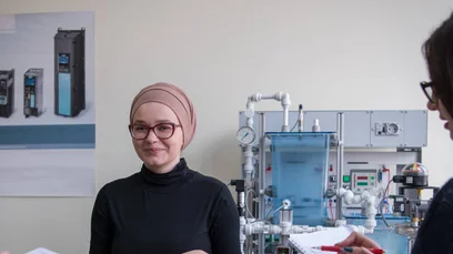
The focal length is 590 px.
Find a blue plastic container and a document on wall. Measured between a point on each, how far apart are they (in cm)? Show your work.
Blue plastic container: pixel (301, 174), depth ~ 204.4 cm
Document on wall: pixel (34, 104), depth ~ 257.5 cm
Gap across the image ~ 112.9 cm
Depth gap = 257.5 - 204.4 = 53.1 cm
Total distance = sqrt(gap across the image**2 + depth gap**2) = sqrt(112.9**2 + 53.1**2) = 124.8 cm
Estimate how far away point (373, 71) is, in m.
2.392
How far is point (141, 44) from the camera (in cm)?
251.5
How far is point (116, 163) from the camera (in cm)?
253.6
